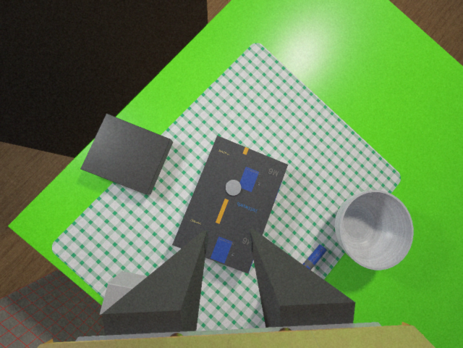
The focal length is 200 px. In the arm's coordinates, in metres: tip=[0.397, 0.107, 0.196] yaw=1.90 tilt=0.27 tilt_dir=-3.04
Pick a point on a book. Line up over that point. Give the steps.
Book: at (228, 208)
Going straight down, the gripper lands at: (222, 213)
Error right in the image ~ 0.010 m
Error up in the image ~ 0.006 m
Image right, in the arm's axes = (cos(yaw), sin(yaw)) = (cos(1.90), sin(1.90)) = (-0.323, 0.946)
Image up, in the arm's axes = (-sin(yaw), cos(yaw)) = (-0.946, -0.323)
Move = error right * image right + error up * image up = 0.010 * (-0.323, 0.946) + 0.006 * (-0.946, -0.323) = (-0.009, 0.008) m
Target = tip + move = (0.397, 0.107) + (-0.009, 0.008) = (0.388, 0.115) m
Length of the move = sqrt((-0.009)**2 + 0.008**2) = 0.012 m
Lined up already (within 0.02 m)? 0.012 < 0.02, so yes
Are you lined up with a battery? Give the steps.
Battery: at (315, 257)
Going straight down, the gripper lands at: (222, 213)
Error right in the image ~ 0.148 m
Error up in the image ~ -0.078 m
Image right, in the arm's axes = (cos(yaw), sin(yaw)) = (cos(1.90), sin(1.90)) = (-0.323, 0.946)
Image up, in the arm's axes = (-sin(yaw), cos(yaw)) = (-0.946, -0.323)
Move = error right * image right + error up * image up = 0.148 * (-0.323, 0.946) + (-0.078) * (-0.946, -0.323) = (0.026, 0.165) m
Target = tip + move = (0.397, 0.107) + (0.026, 0.165) = (0.423, 0.272) m
Length of the move = sqrt(0.026**2 + 0.165**2) = 0.167 m
Lined up (within 0.02 m)? 0.167 >= 0.02, so no
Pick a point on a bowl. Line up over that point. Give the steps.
Bowl: at (374, 229)
Going straight down, the gripper lands at: (222, 213)
Error right in the image ~ 0.259 m
Error up in the image ~ -0.042 m
Image right, in the arm's axes = (cos(yaw), sin(yaw)) = (cos(1.90), sin(1.90)) = (-0.323, 0.946)
Image up, in the arm's axes = (-sin(yaw), cos(yaw)) = (-0.946, -0.323)
Move = error right * image right + error up * image up = 0.259 * (-0.323, 0.946) + (-0.042) * (-0.946, -0.323) = (-0.044, 0.259) m
Target = tip + move = (0.397, 0.107) + (-0.044, 0.259) = (0.353, 0.366) m
Length of the move = sqrt((-0.044)**2 + 0.259**2) = 0.263 m
Lined up already (within 0.02 m)? 0.263 >= 0.02, so no
